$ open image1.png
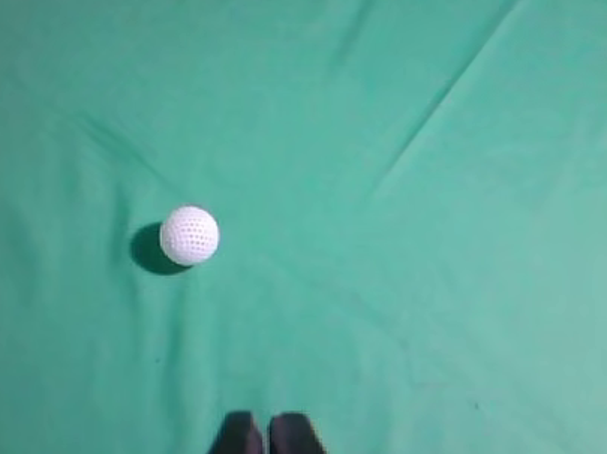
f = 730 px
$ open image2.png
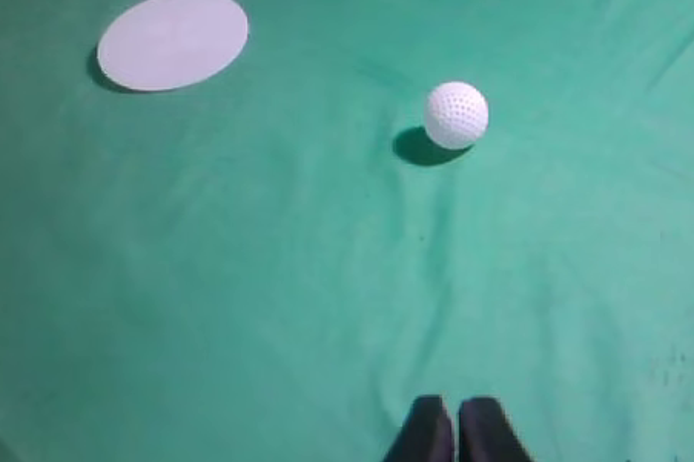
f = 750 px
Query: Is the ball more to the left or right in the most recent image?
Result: right
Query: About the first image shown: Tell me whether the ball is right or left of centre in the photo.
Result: left
